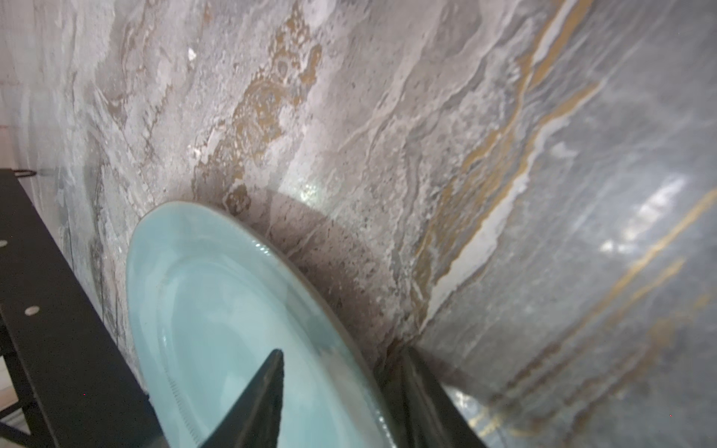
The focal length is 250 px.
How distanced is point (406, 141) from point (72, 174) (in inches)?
14.22

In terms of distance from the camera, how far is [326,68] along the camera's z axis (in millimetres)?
90

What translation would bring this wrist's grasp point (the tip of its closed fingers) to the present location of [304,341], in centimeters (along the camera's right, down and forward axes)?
(-1.4, -0.4, 0.7)

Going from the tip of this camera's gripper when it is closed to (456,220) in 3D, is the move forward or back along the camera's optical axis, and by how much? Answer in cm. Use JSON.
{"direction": "back", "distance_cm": 1.7}

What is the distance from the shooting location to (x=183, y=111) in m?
0.140

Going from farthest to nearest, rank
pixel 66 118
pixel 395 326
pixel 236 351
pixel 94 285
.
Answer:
pixel 94 285 > pixel 66 118 > pixel 236 351 > pixel 395 326

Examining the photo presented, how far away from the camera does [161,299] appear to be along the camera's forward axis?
163 mm

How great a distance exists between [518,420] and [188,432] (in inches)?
8.05

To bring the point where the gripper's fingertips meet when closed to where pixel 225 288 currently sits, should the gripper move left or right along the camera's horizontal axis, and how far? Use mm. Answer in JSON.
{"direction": "left", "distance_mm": 57}

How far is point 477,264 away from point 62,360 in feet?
1.075

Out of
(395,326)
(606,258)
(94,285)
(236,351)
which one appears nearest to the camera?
(606,258)

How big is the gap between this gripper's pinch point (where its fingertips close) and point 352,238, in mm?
44

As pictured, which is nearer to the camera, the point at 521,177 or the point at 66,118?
the point at 521,177

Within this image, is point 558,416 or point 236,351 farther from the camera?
point 236,351

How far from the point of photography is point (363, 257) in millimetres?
98

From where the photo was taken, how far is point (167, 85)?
0.143 m

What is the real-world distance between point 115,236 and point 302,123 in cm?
24.2

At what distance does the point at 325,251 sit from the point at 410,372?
5.1cm

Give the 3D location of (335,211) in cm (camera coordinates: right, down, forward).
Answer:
(-0.2, -0.3, 10.1)

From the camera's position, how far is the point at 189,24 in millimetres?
124

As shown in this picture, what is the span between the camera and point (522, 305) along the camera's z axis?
0.239 feet

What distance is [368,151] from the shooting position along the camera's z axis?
8.8cm

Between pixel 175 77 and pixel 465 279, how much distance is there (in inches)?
6.67

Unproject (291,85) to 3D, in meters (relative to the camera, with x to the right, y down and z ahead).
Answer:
(-0.020, -0.050, 0.100)

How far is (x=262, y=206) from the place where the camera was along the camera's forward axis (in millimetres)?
122

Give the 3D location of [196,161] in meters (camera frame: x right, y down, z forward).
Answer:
(-0.082, -0.031, 0.143)

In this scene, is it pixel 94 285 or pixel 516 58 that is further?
pixel 94 285
